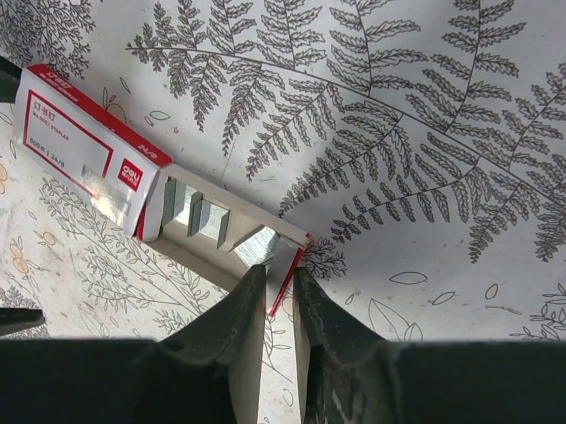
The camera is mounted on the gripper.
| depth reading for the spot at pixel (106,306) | 212 mm |
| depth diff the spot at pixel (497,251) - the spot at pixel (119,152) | -29 mm |
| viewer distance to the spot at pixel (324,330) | 84 mm |
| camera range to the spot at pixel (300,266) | 151 mm |
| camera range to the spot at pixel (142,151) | 148 mm |
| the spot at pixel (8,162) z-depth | 197 mm |
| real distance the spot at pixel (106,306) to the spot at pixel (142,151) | 108 mm |
